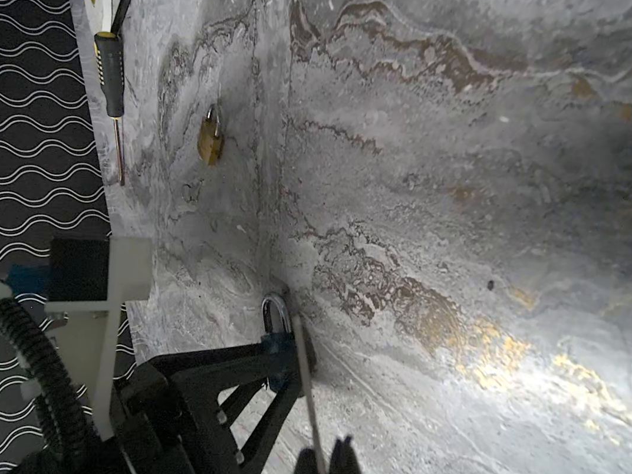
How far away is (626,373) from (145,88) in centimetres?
45.6

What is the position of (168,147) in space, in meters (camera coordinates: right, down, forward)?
(-0.145, -0.083, 0.397)

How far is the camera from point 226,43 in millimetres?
273

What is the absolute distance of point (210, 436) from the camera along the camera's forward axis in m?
0.184

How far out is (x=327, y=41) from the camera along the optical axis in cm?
19.1

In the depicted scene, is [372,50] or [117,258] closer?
[372,50]

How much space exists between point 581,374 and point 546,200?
52 millimetres

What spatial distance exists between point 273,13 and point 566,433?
0.227 m

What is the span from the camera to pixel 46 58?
73.5cm

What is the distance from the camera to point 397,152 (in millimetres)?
167

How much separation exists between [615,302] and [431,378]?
79 millimetres

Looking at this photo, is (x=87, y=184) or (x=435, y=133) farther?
(x=87, y=184)

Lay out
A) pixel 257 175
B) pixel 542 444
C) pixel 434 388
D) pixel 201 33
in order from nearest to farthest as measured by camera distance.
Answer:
pixel 542 444 < pixel 434 388 < pixel 257 175 < pixel 201 33

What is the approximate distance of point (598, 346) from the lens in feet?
0.377

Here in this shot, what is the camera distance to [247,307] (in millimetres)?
309

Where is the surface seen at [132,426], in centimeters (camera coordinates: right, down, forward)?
(-7.7, 7.4, 16.6)

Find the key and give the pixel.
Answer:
[312, 398]

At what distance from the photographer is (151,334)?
0.587m
